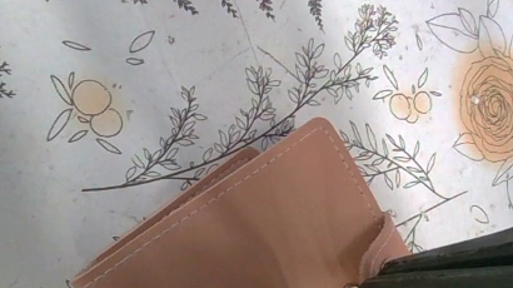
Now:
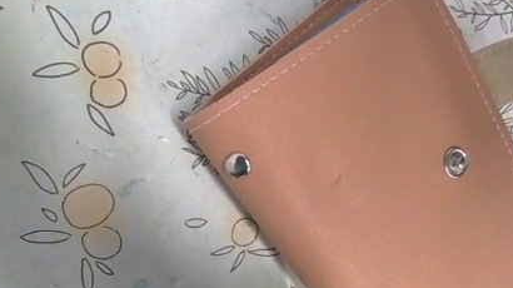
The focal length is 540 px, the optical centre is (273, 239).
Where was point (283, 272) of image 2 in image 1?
out of view
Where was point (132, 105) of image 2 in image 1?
out of view
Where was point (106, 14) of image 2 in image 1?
out of view
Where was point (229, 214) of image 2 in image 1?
out of view
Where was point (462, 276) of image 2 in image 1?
out of view
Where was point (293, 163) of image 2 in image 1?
out of view
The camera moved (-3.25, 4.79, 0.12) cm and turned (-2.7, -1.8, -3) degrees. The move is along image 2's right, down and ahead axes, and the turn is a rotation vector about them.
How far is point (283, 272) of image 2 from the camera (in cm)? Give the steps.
Match in image 1: out of view, so can't triangulate
Depth ~ 16.0 cm
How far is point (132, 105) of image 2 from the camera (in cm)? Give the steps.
Match in image 1: out of view, so can't triangulate
Depth ~ 13.8 cm
